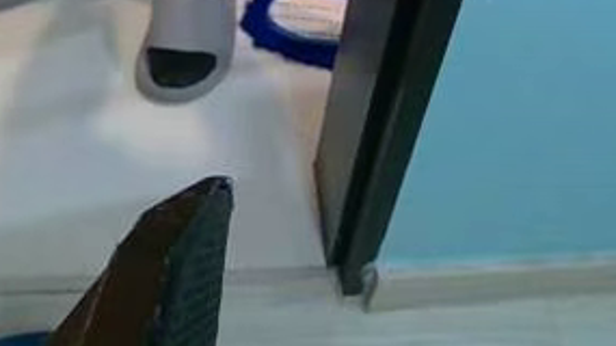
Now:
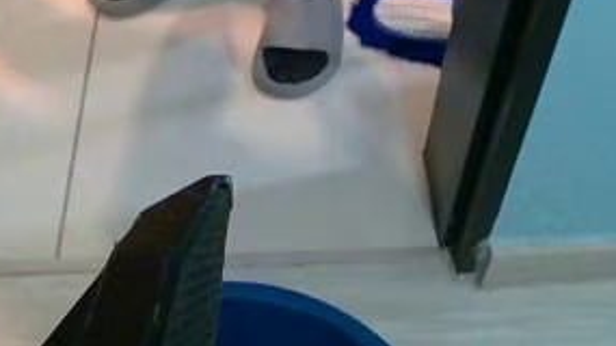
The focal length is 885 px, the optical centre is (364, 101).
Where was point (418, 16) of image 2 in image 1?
[314, 16]
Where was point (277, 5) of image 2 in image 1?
[164, 2]
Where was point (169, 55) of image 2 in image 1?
[44, 54]
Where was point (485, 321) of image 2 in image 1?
[372, 345]
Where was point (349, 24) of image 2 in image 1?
[242, 24]
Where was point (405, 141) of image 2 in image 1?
[296, 151]
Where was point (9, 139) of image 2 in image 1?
out of view
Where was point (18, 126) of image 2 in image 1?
out of view
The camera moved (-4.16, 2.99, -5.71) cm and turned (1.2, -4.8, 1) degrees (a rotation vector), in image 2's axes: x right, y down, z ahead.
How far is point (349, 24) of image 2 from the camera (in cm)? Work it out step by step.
In image 1: (242, 24)
Lens distortion: small
With the camera's turn undone = (242, 24) rotated by (-1.2, 4.8, -1) degrees = (316, 45)
Parallax in x = 316 - 349 = -33 px
Pixels from centre = 316 - 364 = -48 px
Depth = (focal length * move right - pixels from centre * move ahead) / parallax = (885 * (-4.16) - (-48) * (-5.71)) / (-33) = (-3681.6 - 274.08) / (-33) = -3955.68 / (-33) = 119.9 cm
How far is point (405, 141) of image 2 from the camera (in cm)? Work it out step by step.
In image 1: (296, 151)
Lens distortion: small
With the camera's turn undone = (296, 151) rotated by (-1.2, 4.8, -1) degrees = (371, 170)
Parallax in x = 371 - 405 = -34 px
Pixels from centre = 371 - 364 = 7 px
Depth = (focal length * move right - pixels from centre * move ahead) / parallax = (885 * (-4.16) - 7 * (-5.71)) / (-34) = (-3681.6 - (-39.97)) / (-34) = -3641.63 / (-34) = 107.1 cm
